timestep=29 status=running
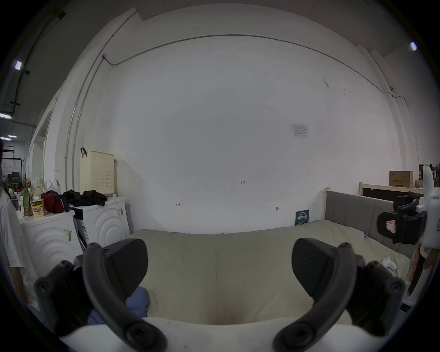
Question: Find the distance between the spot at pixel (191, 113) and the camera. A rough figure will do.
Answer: 1.2 m

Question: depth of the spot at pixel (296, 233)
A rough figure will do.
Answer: 1.0 m

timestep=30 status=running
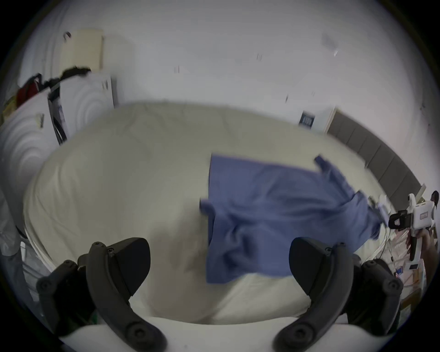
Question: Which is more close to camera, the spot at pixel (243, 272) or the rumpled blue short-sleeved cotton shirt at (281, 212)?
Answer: The spot at pixel (243, 272)

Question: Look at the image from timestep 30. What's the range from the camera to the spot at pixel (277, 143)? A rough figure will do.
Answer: 0.5 m

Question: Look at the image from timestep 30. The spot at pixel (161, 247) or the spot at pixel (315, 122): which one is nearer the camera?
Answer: The spot at pixel (161, 247)

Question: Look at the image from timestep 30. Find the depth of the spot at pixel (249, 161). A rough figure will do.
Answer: 0.4 m

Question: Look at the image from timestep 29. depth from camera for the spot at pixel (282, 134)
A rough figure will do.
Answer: 1.2 m

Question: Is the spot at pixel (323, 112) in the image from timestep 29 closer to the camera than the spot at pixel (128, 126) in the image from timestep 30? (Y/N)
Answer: N

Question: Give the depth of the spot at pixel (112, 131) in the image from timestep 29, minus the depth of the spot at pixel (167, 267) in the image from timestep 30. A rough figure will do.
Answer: 1.1 m

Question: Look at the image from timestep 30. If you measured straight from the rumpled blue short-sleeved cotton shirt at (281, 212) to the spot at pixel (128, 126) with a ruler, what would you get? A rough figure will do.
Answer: 0.7 m

